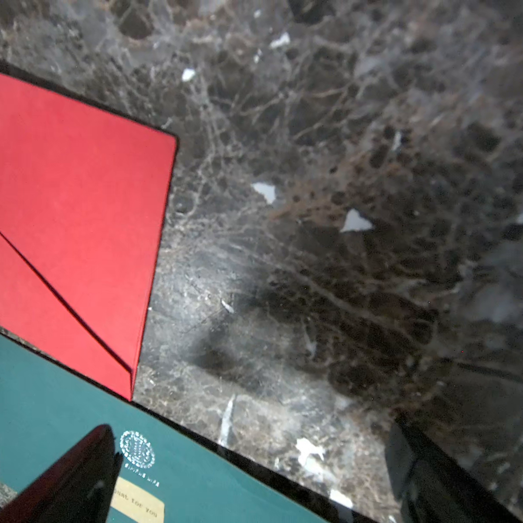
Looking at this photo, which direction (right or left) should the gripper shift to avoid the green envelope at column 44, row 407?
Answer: right
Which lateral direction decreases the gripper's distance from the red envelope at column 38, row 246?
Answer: left
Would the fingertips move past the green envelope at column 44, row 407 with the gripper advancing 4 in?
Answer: yes
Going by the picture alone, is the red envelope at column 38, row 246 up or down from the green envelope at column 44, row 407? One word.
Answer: up
